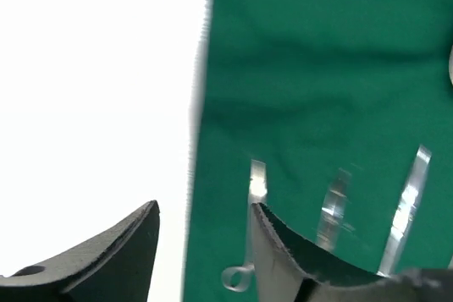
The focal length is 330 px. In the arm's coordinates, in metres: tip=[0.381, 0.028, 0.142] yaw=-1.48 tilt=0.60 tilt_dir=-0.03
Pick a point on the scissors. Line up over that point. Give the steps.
Scissors: pixel (258, 179)
Spot straight below the gripper: (201, 147)
Error right in the image ≈ 0.048 m
Error up in the image ≈ -0.028 m
Image right, in the arm's axes = (cos(yaw), sin(yaw)) = (cos(-1.48), sin(-1.48)) = (0.091, -0.996)
Image up, in the arm's axes = (-sin(yaw), cos(yaw)) = (0.996, 0.091)
Move = error right · image right + error up · image up = 0.048 · (0.091, -0.996) + (-0.028) · (0.996, 0.091) = (-0.024, -0.050) m
Target = tip + move = (0.381, 0.028) + (-0.024, -0.050) = (0.357, -0.022) m
Distance to move = √((-0.024)² + (-0.050)²) = 0.055 m
Already lined up (within 0.02 m)? 0.055 ≥ 0.02, so no
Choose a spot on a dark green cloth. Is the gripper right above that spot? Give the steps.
Dark green cloth: pixel (328, 79)
Spot straight below the gripper: (201, 147)
Error right in the image ≈ 0.098 m
Error up in the image ≈ 0.052 m
Image right, in the arm's axes = (cos(yaw), sin(yaw)) = (cos(-1.48), sin(-1.48)) = (0.091, -0.996)
Image up, in the arm's axes = (-sin(yaw), cos(yaw)) = (0.996, 0.091)
Move = error right · image right + error up · image up = 0.098 · (0.091, -0.996) + 0.052 · (0.996, 0.091) = (0.061, -0.093) m
Target = tip + move = (0.381, 0.028) + (0.061, -0.093) = (0.442, -0.065) m
Distance to move = √(0.061² + (-0.093)²) = 0.111 m
Lined up (within 0.02 m)? 0.111 ≥ 0.02, so no
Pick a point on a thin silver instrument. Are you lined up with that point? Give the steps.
Thin silver instrument: pixel (411, 196)
Spot straight below the gripper: (201, 147)
Error right in the image ≈ 0.186 m
Error up in the image ≈ -0.048 m
Image right, in the arm's axes = (cos(yaw), sin(yaw)) = (cos(-1.48), sin(-1.48)) = (0.091, -0.996)
Image up, in the arm's axes = (-sin(yaw), cos(yaw)) = (0.996, 0.091)
Move = error right · image right + error up · image up = 0.186 · (0.091, -0.996) + (-0.048) · (0.996, 0.091) = (-0.031, -0.190) m
Target = tip + move = (0.381, 0.028) + (-0.031, -0.190) = (0.350, -0.162) m
Distance to move = √((-0.031)² + (-0.190)²) = 0.193 m
Lined up (within 0.02 m)? 0.193 ≥ 0.02, so no
